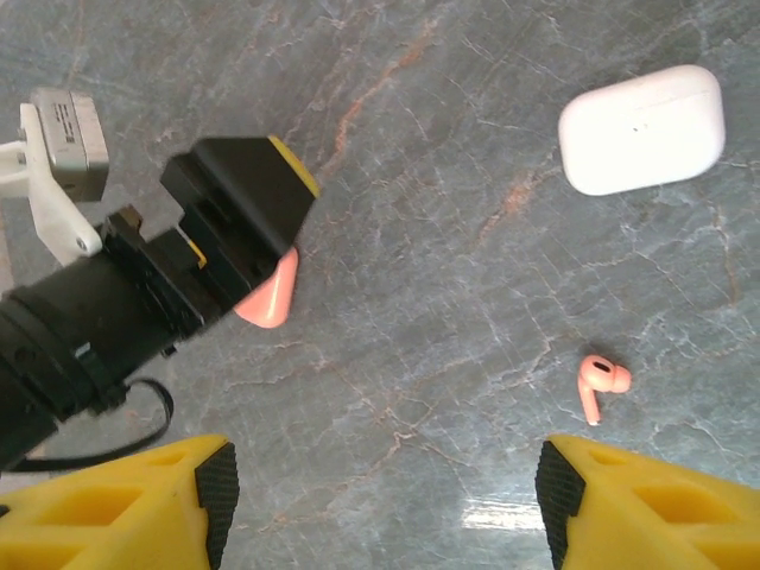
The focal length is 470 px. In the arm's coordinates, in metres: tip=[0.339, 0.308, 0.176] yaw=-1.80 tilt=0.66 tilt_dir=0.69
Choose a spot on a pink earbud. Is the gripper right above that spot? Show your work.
Pink earbud: at (600, 374)
Spot straight below the gripper: (555, 334)
Gap right in the picture: about 0.022 m
Gap up in the picture: about -0.013 m
Picture right, in the arm's axes = (cos(yaw), sin(yaw)) = (cos(-1.80), sin(-1.80)) = (-0.227, -0.974)
Picture up, in the arm's axes = (-sin(yaw), cos(yaw)) = (0.974, -0.227)
Move = gap right * picture right + gap up * picture up = 0.022 * (-0.227, -0.974) + (-0.013) * (0.974, -0.227) = (-0.018, -0.018) m
New position = tip + move = (0.339, 0.308) + (-0.018, -0.018) = (0.321, 0.290) m
Length of the move = sqrt((-0.018)^2 + (-0.018)^2) = 0.025 m
Lined up (within 0.02 m)? 0.025 >= 0.02, so no
